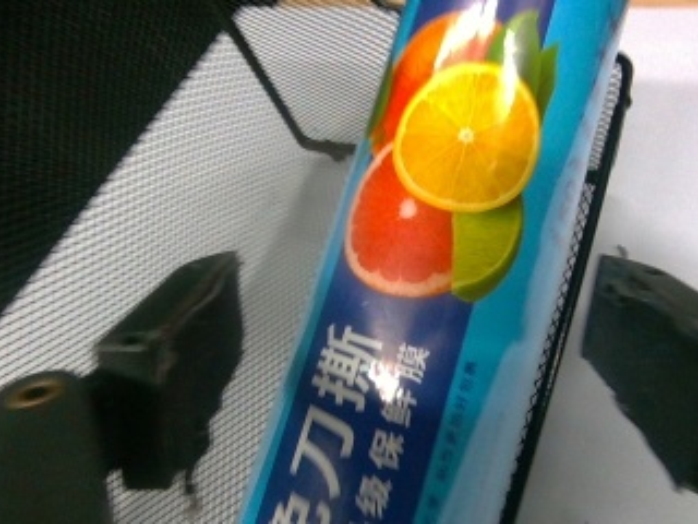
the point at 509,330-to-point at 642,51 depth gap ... 0.150 m.
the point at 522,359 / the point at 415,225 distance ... 0.037 m.
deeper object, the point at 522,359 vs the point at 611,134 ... The point at 611,134.
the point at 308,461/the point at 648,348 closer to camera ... The point at 648,348.
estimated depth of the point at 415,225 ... 0.101 m.
